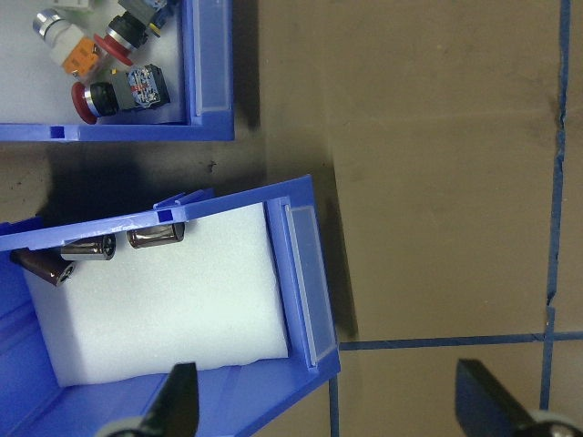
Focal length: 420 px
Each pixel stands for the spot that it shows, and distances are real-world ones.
Please give distance of the spot at pixel column 148, row 205 from the spot at pixel column 502, row 359.
Answer:
422 mm
What distance is the spot at pixel column 289, row 165 from the camera at?
Answer:
434 mm
How much distance separates the camera from the spot at pixel column 26, row 101?
Answer:
414 mm
